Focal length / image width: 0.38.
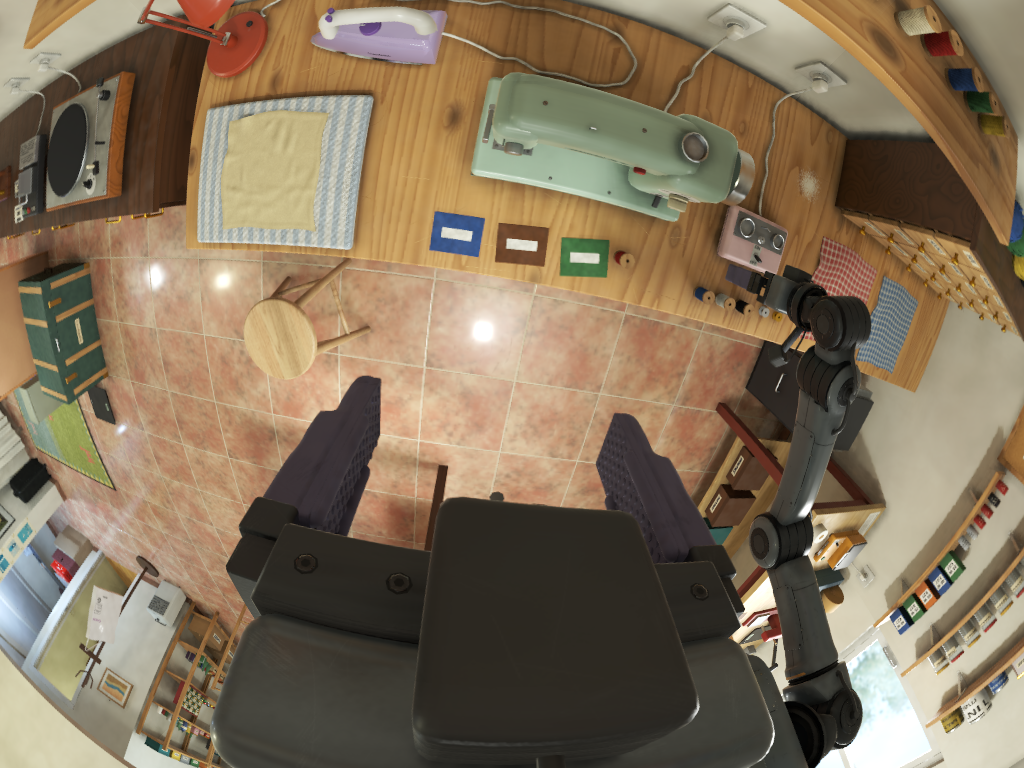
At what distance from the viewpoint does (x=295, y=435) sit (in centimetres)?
181.3

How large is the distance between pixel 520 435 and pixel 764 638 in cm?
158.1

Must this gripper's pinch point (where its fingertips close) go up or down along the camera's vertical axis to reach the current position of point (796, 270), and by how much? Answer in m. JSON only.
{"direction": "up", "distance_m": 0.180}

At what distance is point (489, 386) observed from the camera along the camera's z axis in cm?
172.4

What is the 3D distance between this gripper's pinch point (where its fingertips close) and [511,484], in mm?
1909

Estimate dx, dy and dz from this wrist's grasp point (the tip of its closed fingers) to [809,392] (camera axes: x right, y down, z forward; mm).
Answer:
(407, -5, 254)

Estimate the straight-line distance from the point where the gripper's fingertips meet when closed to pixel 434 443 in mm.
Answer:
1763

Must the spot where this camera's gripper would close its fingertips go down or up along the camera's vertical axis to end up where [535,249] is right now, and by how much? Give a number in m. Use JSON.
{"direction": "up", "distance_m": 0.283}

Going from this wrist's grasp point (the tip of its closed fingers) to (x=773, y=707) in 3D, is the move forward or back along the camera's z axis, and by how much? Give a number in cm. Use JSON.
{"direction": "forward", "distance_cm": 13.1}

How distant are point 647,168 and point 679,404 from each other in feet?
5.150

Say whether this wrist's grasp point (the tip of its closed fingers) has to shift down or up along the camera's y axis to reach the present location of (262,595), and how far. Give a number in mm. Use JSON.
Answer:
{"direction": "down", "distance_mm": 19}

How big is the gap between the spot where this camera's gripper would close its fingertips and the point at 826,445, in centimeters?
50.4

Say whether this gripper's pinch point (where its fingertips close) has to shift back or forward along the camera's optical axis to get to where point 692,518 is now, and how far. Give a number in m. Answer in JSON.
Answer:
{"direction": "back", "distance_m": 0.055}

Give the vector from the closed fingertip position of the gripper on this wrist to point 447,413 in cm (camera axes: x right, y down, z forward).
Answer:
(-29.4, 12.1, 162.3)

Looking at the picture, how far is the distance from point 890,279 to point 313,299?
2.169m

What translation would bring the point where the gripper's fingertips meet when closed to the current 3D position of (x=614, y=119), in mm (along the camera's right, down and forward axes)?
(134, -346, 233)

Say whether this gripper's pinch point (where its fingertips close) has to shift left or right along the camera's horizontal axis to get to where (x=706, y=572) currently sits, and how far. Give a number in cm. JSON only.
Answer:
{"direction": "right", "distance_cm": 5.1}

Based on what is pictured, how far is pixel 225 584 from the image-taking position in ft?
8.435

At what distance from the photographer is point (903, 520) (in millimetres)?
986

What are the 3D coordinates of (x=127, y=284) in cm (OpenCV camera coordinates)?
(-216.3, -56.0, 134.2)
